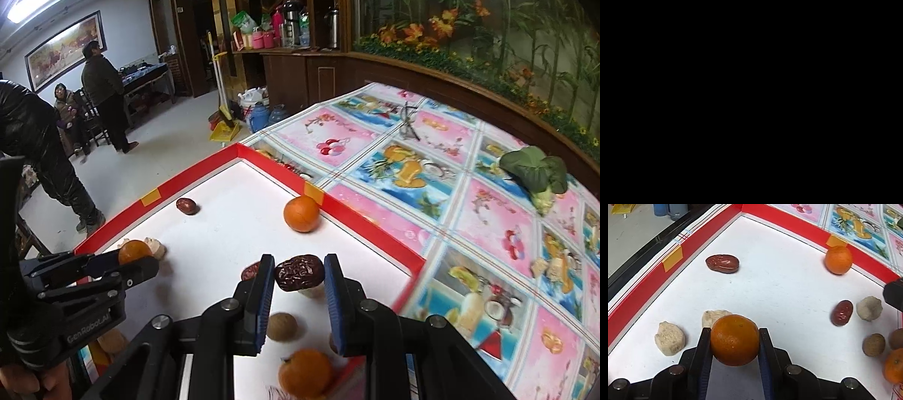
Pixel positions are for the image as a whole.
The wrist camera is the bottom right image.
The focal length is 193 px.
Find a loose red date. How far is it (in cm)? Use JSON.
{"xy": [722, 263], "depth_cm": 16.9}
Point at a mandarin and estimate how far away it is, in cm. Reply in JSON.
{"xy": [735, 340], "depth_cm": 9.6}
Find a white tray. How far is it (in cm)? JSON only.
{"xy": [784, 248], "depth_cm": 20.7}
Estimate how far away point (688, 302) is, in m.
0.15
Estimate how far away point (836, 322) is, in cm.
14.8
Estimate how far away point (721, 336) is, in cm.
9.8
